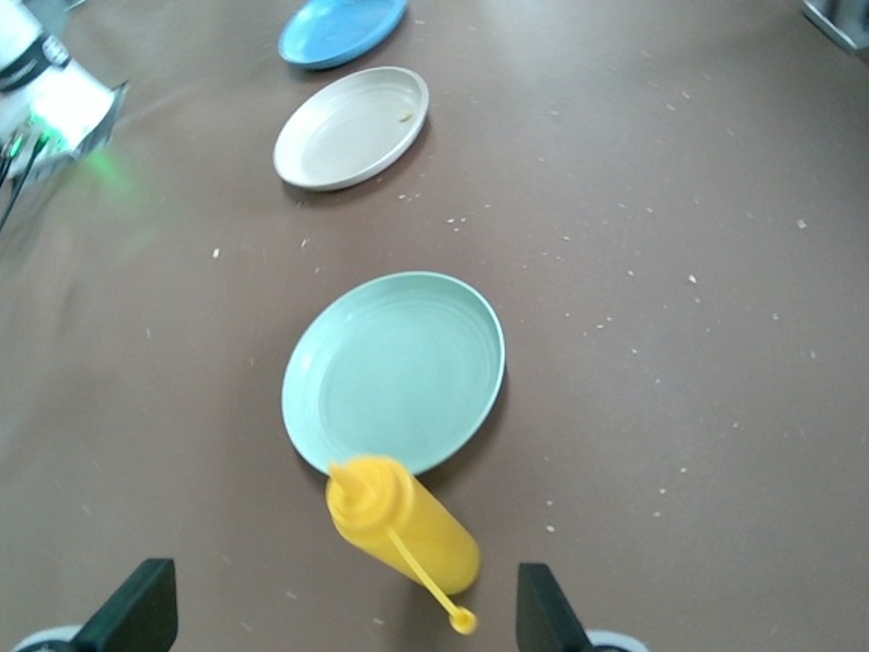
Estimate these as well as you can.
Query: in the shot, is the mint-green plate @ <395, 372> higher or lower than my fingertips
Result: Higher.
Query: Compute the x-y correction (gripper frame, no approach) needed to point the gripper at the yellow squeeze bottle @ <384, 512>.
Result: Right 0.3 inches, then down 1.1 inches.
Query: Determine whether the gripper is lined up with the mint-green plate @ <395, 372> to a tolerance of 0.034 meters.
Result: Yes.
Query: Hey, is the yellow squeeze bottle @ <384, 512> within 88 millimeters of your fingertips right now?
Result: No.
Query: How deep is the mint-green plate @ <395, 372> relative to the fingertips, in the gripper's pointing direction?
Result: 13.7 inches.
